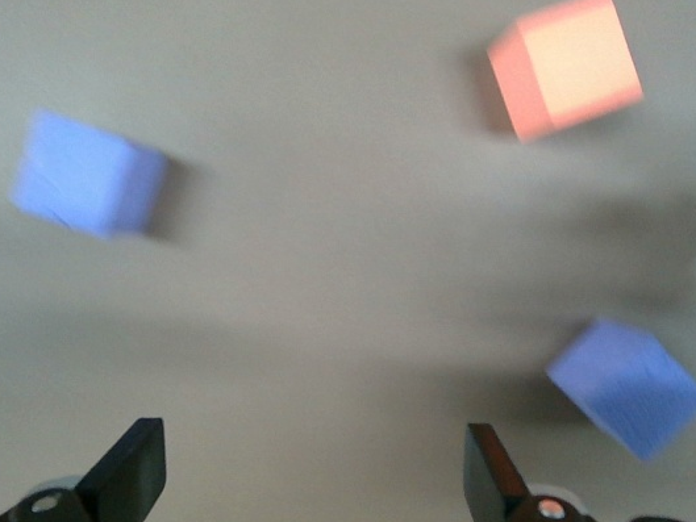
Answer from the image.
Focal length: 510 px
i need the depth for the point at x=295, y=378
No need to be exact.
380 mm, roughly.
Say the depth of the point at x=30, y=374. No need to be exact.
I'd say 375 mm.
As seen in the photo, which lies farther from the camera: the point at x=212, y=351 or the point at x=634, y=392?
The point at x=212, y=351 is further.
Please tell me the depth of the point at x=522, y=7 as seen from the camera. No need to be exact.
357 mm, roughly.
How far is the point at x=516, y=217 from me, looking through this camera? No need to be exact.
About 371 mm.
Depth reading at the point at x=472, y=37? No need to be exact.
It's roughly 358 mm from the lens.
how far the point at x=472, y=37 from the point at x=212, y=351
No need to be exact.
Close to 295 mm.
